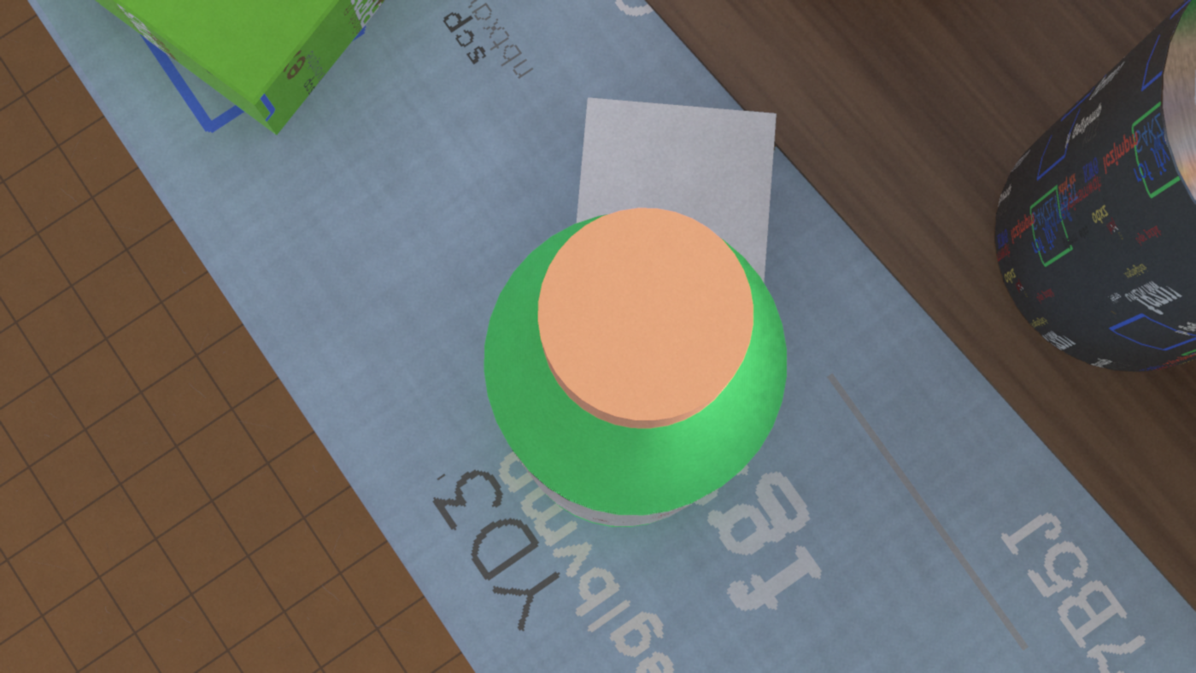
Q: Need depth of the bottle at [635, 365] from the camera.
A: roughly 215 millimetres
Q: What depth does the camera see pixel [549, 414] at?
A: roughly 244 millimetres
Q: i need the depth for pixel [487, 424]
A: roughly 381 millimetres
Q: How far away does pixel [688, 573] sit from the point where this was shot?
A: roughly 376 millimetres
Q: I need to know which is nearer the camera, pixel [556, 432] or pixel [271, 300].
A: pixel [556, 432]
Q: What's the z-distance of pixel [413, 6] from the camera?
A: roughly 396 millimetres
